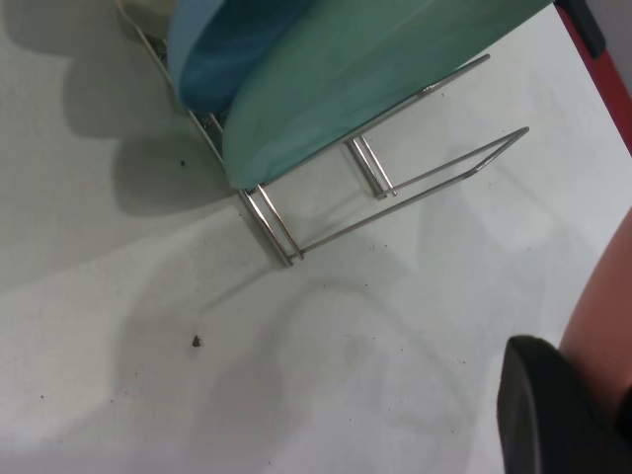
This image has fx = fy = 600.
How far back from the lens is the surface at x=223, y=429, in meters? 0.249m.
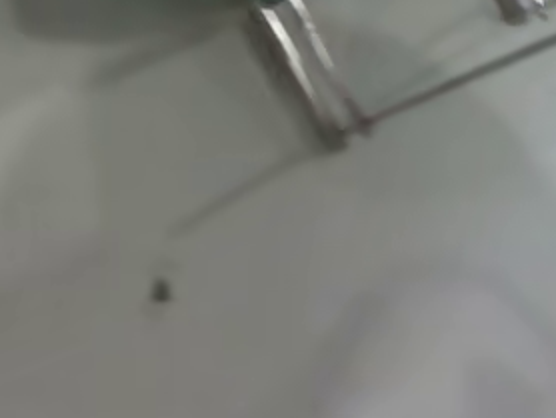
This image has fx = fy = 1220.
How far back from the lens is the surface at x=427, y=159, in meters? 0.315m.
